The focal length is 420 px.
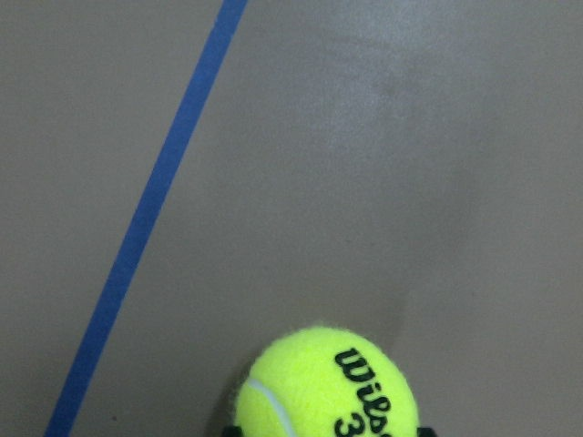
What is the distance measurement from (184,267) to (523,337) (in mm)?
164

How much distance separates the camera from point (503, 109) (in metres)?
0.20

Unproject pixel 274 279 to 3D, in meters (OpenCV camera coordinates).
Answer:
(-0.008, 0.029, 0.193)

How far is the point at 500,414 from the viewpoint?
200 mm

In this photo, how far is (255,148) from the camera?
0.634 feet

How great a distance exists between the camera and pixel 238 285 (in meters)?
0.19

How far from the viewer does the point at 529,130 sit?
0.669 feet

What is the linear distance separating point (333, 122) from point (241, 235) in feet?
0.22

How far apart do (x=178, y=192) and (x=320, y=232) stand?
0.07 meters

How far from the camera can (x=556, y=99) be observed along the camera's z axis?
0.20m

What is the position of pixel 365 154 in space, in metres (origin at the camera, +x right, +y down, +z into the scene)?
(0.035, -0.029, 0.197)

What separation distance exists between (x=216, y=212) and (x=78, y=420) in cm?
11.0

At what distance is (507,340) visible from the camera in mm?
201

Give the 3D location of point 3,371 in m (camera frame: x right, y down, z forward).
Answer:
(-0.127, 0.068, 0.183)

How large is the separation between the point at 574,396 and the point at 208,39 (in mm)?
244

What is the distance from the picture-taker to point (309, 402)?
13.7 cm

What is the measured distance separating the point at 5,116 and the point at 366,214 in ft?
0.55

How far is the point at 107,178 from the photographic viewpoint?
0.617 ft
